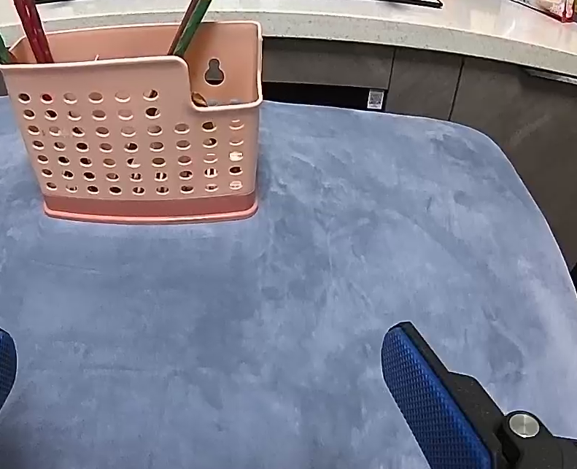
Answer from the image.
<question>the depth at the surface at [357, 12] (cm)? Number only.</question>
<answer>60.8</answer>
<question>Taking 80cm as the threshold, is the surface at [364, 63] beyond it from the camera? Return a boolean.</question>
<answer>false</answer>
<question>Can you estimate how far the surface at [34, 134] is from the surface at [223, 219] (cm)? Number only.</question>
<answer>16.4</answer>
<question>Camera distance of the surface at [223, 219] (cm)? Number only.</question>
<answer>36.4</answer>
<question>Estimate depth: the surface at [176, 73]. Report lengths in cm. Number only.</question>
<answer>26.6</answer>
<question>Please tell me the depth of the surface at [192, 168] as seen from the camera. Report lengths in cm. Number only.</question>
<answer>32.5</answer>
